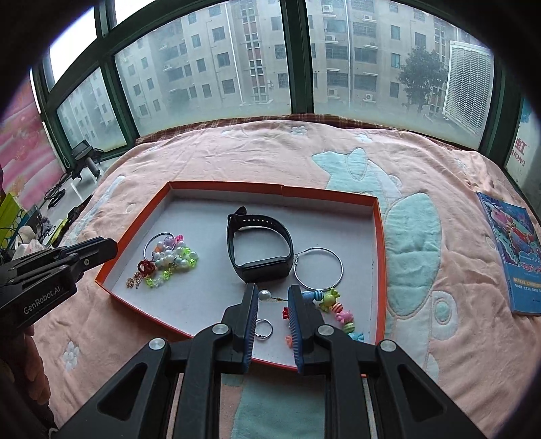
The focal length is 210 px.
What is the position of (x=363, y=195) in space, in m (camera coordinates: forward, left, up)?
(0.221, -0.107, 0.044)

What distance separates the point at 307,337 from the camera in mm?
75

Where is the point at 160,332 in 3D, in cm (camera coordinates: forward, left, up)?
(16.6, 10.8, -9.7)

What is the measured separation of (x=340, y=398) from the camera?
0.044m

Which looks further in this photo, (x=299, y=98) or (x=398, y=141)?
(x=299, y=98)

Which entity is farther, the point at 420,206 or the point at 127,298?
the point at 420,206

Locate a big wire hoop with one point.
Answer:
[318,269]

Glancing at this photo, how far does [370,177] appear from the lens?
29.8 cm

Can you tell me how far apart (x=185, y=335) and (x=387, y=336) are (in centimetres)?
17.0

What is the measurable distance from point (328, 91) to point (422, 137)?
25.6 centimetres

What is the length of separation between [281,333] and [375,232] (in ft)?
0.466

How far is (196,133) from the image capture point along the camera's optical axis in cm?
49.3

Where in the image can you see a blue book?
(517, 256)

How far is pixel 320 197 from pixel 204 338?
0.680 feet

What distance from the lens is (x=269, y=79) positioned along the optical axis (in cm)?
42.2

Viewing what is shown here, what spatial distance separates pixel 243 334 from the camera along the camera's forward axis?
0.077 m

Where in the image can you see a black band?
(258,248)

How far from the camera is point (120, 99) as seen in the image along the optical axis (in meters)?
0.461

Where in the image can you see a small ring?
(263, 329)

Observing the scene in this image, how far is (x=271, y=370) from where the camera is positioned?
0.459 feet

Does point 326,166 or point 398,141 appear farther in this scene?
point 398,141
